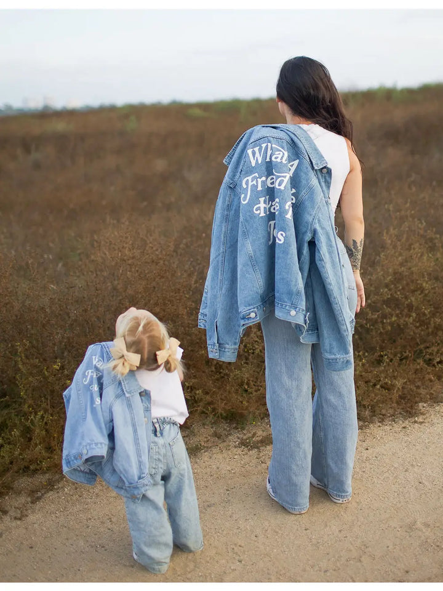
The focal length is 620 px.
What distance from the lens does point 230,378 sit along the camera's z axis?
159 inches

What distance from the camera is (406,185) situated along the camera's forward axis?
744 centimetres

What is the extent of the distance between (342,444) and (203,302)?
0.91 metres

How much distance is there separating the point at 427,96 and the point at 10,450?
1387 cm

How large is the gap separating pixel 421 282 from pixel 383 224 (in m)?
1.58

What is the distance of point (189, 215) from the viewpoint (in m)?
7.52

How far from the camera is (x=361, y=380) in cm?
414

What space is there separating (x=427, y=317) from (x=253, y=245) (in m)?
2.43

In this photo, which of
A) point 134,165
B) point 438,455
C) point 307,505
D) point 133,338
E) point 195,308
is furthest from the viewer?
point 134,165

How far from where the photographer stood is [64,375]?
3816mm

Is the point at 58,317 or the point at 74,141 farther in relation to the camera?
the point at 74,141

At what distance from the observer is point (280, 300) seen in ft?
8.24

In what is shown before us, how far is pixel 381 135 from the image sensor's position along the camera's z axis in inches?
432

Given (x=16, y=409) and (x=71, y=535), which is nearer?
(x=71, y=535)

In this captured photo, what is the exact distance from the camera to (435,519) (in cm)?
290

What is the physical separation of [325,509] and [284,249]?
1320 mm

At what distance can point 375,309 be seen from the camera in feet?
15.6

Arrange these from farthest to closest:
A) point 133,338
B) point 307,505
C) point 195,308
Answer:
point 195,308, point 307,505, point 133,338

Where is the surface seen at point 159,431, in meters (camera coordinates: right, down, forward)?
(-0.25, 0.55, 2.50)

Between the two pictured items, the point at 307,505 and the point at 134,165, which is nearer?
the point at 307,505

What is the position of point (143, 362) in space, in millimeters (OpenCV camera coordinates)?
(-302, 260, 2395)

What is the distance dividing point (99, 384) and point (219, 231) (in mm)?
810

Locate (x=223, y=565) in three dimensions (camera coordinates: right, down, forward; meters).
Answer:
(0.01, 1.14, 2.64)
